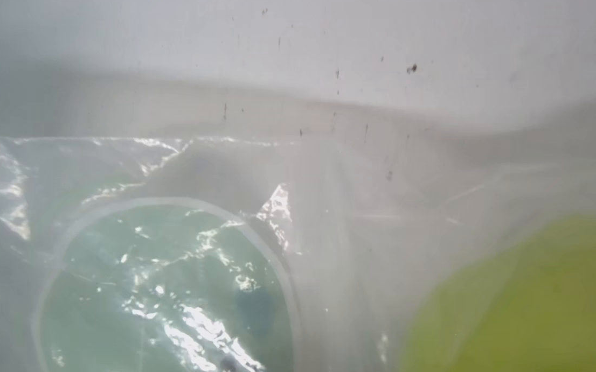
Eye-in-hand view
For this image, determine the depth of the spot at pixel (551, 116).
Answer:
Approx. 10.8 centimeters.
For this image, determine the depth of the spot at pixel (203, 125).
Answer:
Approx. 15.3 centimeters.
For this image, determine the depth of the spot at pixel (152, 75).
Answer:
Approx. 17.1 centimeters.
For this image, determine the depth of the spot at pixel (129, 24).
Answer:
Approx. 18.4 centimeters.
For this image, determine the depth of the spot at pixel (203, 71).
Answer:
Approx. 16.0 centimeters.
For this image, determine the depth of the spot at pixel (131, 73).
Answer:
Approx. 17.6 centimeters.
